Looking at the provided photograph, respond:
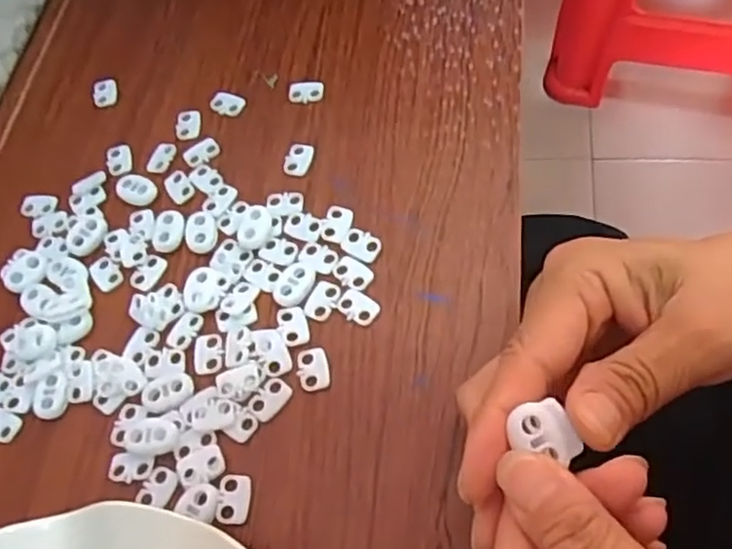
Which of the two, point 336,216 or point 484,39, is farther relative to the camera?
point 484,39

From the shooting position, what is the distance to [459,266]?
31.2 centimetres

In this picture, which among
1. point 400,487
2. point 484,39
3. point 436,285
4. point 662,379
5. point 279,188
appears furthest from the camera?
point 484,39

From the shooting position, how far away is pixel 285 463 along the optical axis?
281 millimetres

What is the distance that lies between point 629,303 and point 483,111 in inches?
6.32

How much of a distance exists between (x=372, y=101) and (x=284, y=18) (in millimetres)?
87

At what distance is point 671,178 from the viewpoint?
0.92 m

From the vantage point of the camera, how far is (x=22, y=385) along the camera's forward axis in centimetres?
31.3

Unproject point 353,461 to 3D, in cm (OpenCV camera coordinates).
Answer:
(-0.5, 7.6, 27.9)

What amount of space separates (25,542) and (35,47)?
306 millimetres

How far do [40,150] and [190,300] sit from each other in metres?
0.15

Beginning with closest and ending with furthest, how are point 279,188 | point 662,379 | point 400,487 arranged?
point 662,379
point 400,487
point 279,188

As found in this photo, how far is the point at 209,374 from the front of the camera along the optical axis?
0.30m

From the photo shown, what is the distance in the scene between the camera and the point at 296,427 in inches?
11.31

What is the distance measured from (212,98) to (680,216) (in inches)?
28.45

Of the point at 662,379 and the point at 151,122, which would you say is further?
the point at 151,122

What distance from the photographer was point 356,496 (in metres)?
0.27

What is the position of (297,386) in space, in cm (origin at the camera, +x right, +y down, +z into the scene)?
(-2.9, 4.8, 29.6)

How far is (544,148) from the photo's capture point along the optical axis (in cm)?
98.3

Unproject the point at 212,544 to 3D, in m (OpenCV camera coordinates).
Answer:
(-0.055, 0.097, 0.248)

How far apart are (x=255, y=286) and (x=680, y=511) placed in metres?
0.22

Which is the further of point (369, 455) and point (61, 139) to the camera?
point (61, 139)

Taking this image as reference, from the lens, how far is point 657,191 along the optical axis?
920mm
